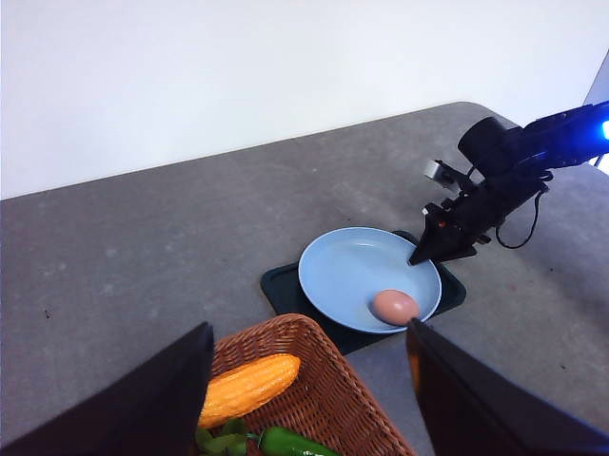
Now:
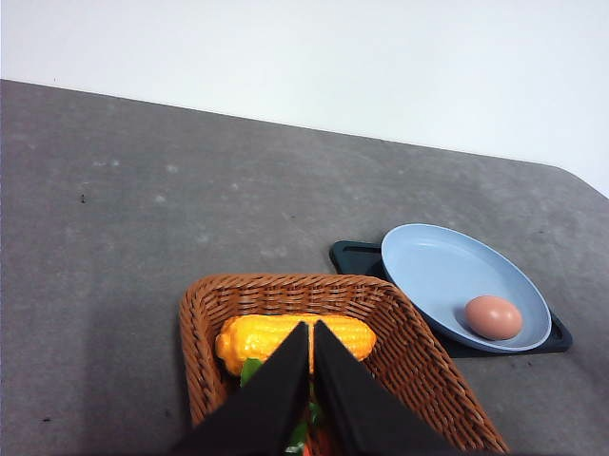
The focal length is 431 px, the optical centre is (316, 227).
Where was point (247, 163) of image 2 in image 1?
[175, 218]
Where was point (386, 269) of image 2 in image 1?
[303, 290]
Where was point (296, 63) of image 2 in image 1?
[190, 106]
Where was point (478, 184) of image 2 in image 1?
[386, 155]
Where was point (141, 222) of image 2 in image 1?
[100, 318]
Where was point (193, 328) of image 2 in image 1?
hidden
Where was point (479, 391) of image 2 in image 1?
[390, 367]
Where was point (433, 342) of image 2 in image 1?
[337, 358]
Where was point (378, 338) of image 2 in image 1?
[302, 359]
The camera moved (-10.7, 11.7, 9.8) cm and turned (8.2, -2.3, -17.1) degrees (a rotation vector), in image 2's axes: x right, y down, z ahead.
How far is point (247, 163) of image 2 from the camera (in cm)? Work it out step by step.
In image 1: (175, 218)
Lens distortion: small
Without the rotation = (175, 218) rotated by (-8.2, 2.3, 17.1) degrees = (193, 241)
Parallax in y = 241 − 163 = 78 px
Pixels from centre = 241 − 227 = 14 px
Depth = (focal length × move down − pixels from centre × move ahead) / parallax = (431 × 11.7 − 14 × 9.8) / 78 = (5042.7 − 137.2) / 78 = 4905.5 / 78 = 62.9 cm
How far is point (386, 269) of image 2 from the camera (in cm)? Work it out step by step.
In image 1: (303, 290)
Lens distortion: small
Without the rotation = (303, 290) rotated by (-8.2, 2.3, 17.1) degrees = (292, 349)
Parallax in x = 292 − 386 = -94 px
Pixels from centre = 292 − 316 = -24 px
Depth = (focal length × move right − pixels from centre × move ahead) / parallax = (431 × (-10.7) − (-24) × 9.8) / (-94) = (-4611.7 − (-235.2)) / (-94) = -4376.5 / (-94) = 46.6 cm
